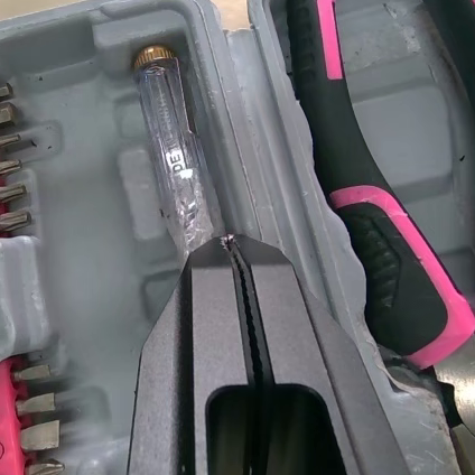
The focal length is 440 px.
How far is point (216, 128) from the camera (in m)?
0.113
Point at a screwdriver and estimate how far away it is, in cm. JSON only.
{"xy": [419, 315], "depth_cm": 9.8}
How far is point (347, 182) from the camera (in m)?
0.108
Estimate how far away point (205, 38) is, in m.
0.116
